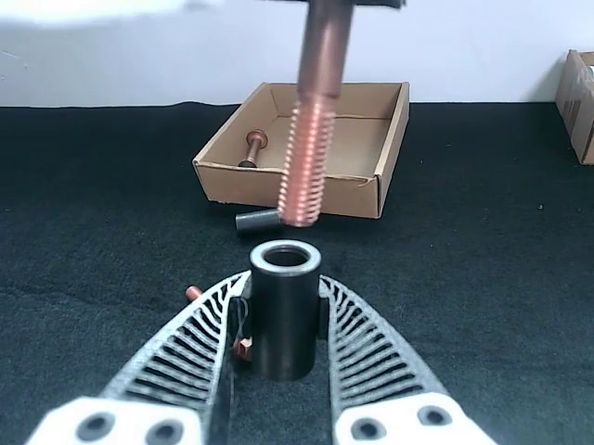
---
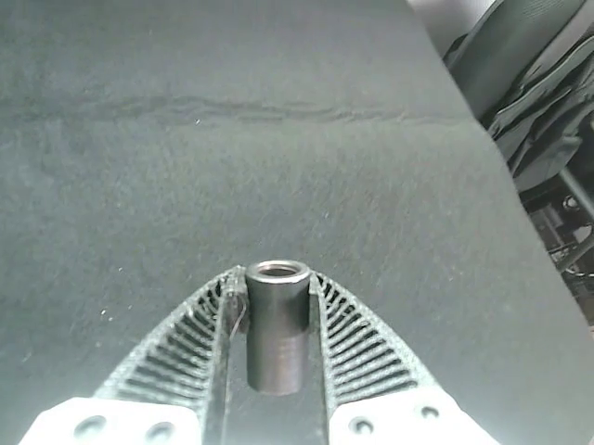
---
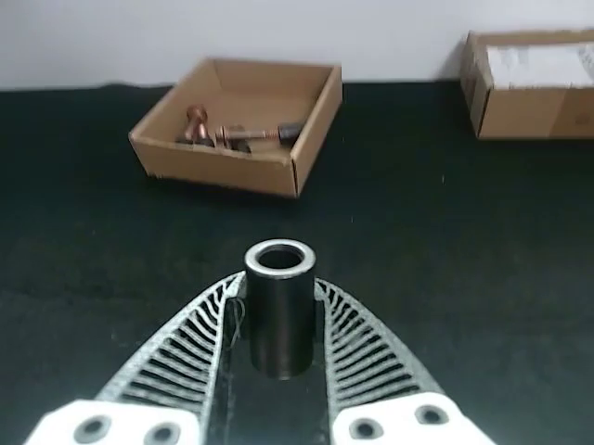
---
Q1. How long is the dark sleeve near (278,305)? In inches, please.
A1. 1.6 in

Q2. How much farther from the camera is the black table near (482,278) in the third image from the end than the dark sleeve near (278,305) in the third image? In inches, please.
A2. 6.0 in

